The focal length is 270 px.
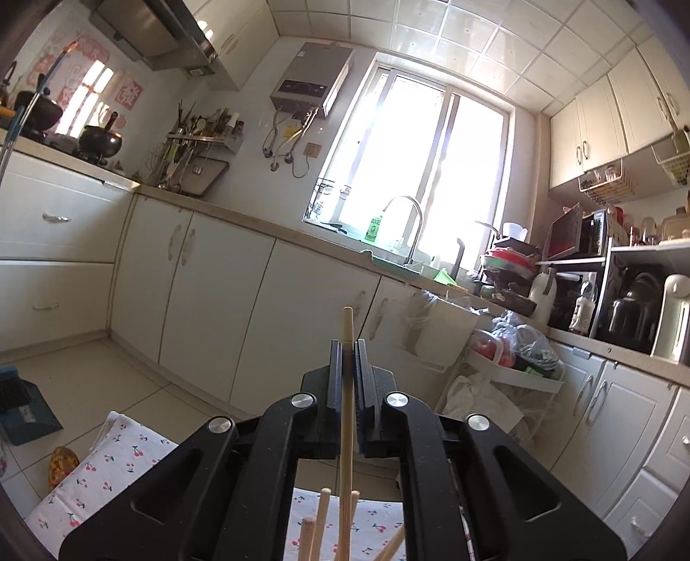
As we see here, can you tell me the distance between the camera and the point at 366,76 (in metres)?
1.440

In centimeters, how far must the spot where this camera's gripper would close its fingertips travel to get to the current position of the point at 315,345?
77.5

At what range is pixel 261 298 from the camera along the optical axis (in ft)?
2.897

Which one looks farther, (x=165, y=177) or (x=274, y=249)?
(x=165, y=177)

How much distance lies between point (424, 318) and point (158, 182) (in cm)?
161.1

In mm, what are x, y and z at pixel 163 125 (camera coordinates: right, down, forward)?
(-1207, -1039, 1252)

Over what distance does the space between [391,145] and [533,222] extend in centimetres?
101.5

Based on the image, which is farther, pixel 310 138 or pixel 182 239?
pixel 310 138

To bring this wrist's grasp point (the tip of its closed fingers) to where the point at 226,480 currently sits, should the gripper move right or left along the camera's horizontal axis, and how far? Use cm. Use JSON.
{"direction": "left", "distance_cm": 2.9}

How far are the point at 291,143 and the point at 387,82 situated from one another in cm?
88.7

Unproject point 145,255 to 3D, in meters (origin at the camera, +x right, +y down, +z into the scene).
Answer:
(-0.842, -0.106, 0.897)

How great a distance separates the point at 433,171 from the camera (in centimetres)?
149.5

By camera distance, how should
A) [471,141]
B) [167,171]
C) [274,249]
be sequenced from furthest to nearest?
[471,141] > [167,171] > [274,249]

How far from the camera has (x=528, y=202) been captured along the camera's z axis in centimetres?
135.6

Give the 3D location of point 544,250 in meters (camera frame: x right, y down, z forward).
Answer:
(1.221, -0.186, 1.271)

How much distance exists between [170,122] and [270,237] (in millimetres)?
1334

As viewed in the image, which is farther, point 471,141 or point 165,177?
point 471,141

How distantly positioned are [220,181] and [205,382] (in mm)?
1143

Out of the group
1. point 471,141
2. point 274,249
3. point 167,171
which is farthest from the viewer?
point 471,141

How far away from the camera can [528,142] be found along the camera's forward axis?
1.351m

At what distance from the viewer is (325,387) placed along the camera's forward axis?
89 millimetres

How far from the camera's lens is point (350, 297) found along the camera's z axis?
869mm

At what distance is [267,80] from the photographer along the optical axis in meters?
1.393

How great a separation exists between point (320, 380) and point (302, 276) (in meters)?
0.795

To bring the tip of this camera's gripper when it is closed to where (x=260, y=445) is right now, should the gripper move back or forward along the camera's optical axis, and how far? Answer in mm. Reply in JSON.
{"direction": "back", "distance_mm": 75}

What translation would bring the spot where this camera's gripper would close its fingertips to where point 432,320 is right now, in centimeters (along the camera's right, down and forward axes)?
(25.7, 8.1, 60.3)

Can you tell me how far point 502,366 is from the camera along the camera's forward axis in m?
0.587
